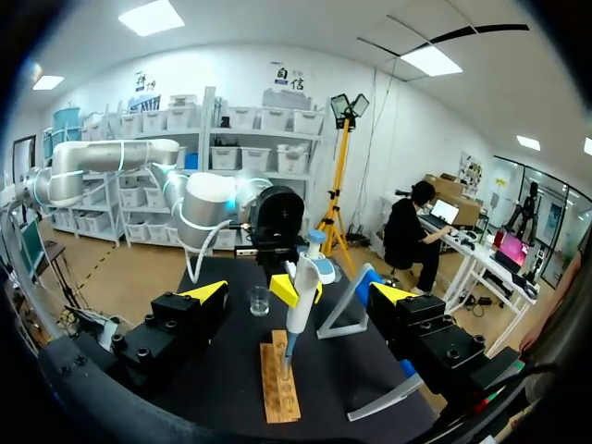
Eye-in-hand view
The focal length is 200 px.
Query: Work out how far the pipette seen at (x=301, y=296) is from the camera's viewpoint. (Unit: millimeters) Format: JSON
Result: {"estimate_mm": 203}
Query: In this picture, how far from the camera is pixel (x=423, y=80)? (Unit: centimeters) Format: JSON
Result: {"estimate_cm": 193.9}
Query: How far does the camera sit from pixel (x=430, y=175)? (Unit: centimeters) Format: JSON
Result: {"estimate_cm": 270.9}
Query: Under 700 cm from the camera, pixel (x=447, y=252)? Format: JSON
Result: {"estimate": true}
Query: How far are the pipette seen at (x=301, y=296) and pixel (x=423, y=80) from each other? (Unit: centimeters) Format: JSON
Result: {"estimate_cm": 329.3}
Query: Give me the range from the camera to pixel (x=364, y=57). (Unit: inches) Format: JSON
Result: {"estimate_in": 71.9}
